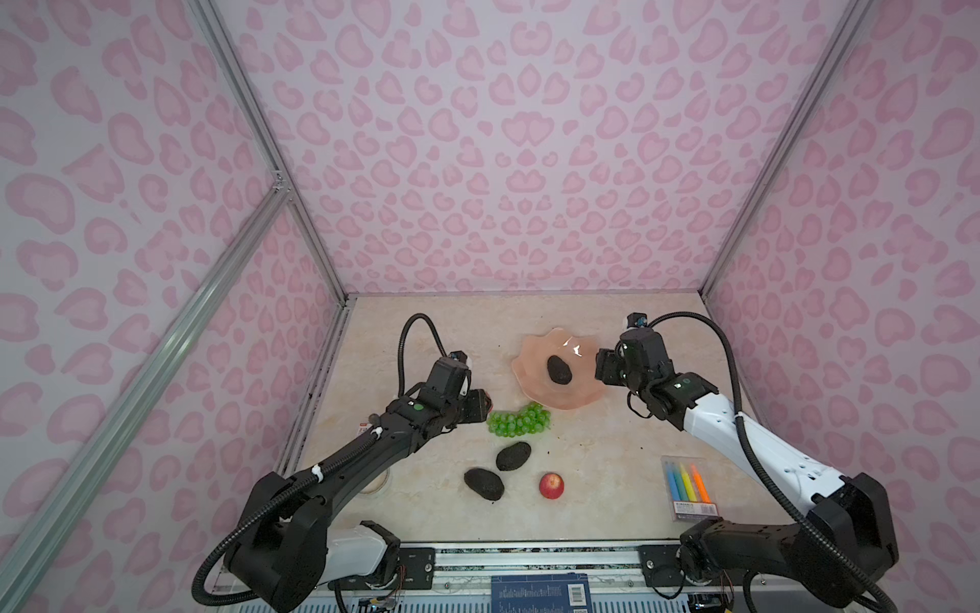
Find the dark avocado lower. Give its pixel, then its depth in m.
(487, 485), 0.807 m
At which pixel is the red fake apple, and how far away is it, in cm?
(551, 485), 81.2 cm
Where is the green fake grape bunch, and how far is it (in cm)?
(532, 417), 91.1 cm
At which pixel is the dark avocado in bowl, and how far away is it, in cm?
(558, 369), 99.9 cm
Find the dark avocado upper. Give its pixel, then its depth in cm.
(511, 457), 84.9 cm
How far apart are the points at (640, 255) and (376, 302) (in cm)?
83.6
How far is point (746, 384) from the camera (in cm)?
106.6
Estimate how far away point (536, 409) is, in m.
0.920
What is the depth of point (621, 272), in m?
1.209
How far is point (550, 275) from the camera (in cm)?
122.2
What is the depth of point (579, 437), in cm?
92.4
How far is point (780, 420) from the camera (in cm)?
96.0
